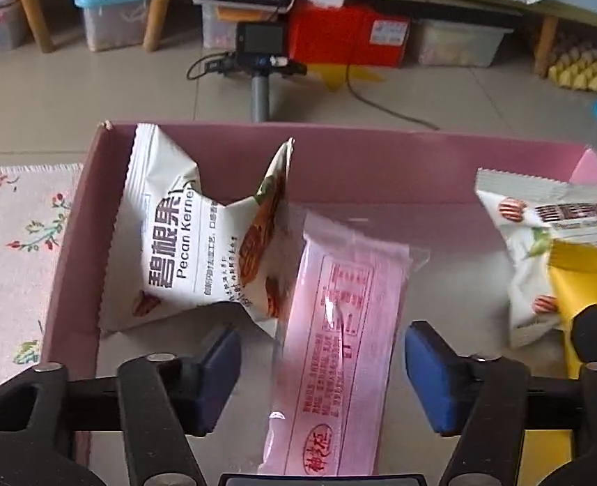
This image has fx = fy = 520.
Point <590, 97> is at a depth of 109.3cm.
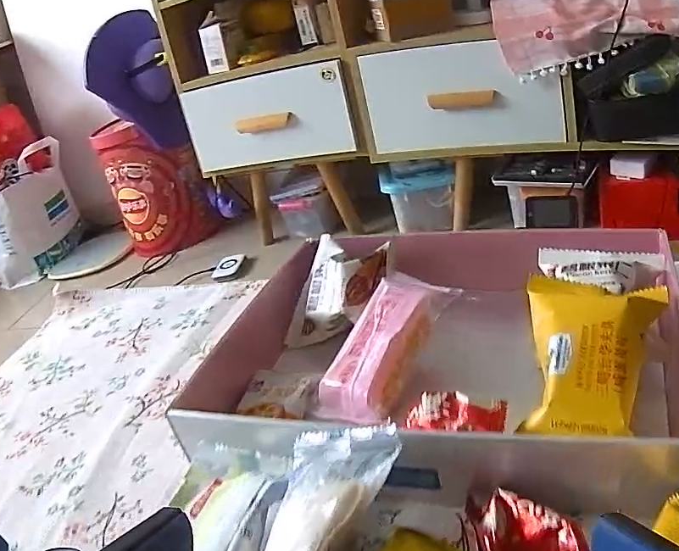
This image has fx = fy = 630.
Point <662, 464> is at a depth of 21.6cm.
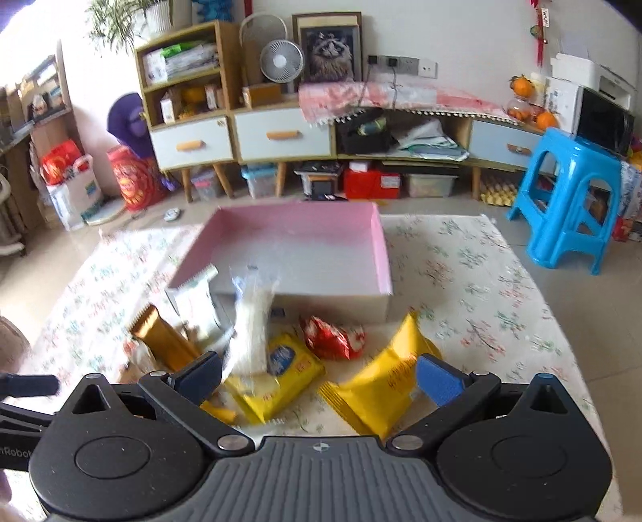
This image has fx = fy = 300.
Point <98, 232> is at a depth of 121.3cm.
